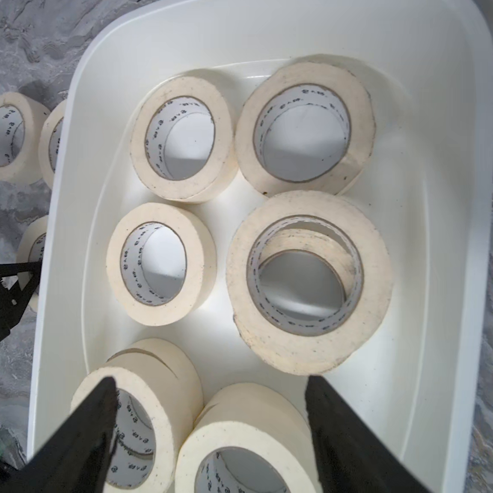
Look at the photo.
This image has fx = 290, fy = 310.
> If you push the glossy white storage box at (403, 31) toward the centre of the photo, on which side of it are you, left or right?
right
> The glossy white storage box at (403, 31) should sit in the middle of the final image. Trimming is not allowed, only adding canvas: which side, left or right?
right
